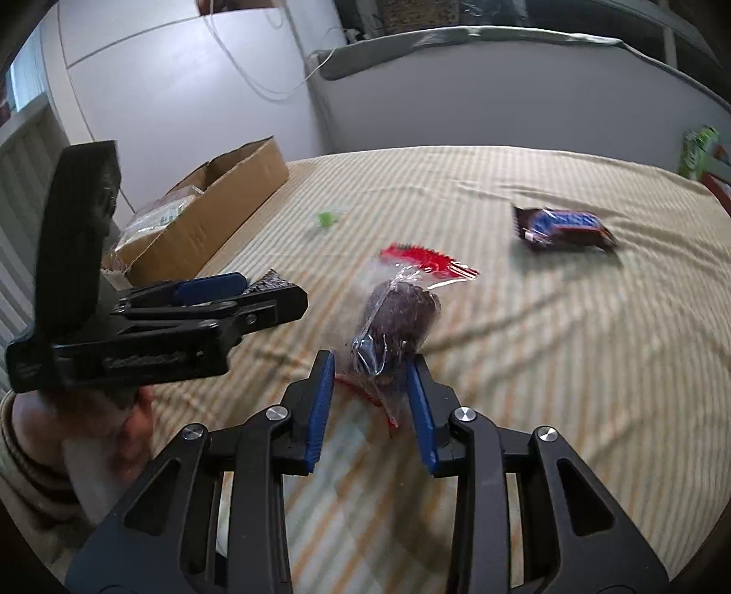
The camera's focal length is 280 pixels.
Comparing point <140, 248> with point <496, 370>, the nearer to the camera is point <496, 370>.
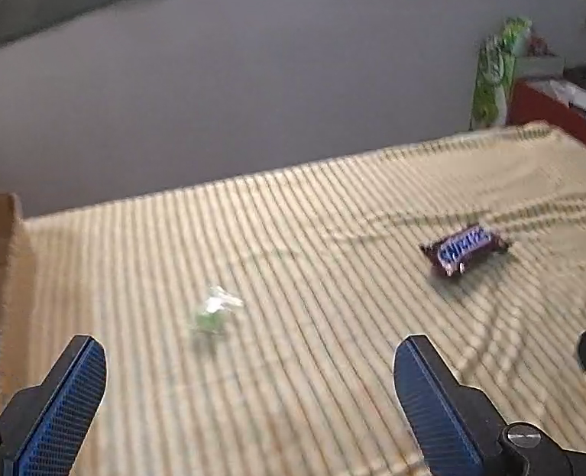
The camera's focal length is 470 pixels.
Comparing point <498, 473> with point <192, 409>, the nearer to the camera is point <498, 473>.
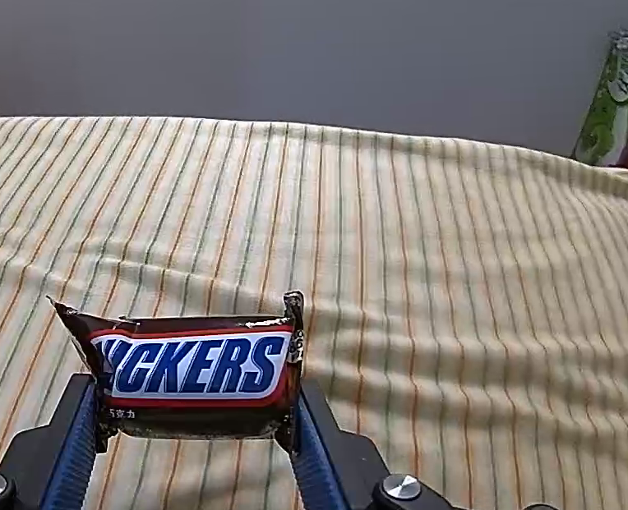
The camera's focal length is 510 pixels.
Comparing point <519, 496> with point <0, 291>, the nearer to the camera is point <519, 496>.
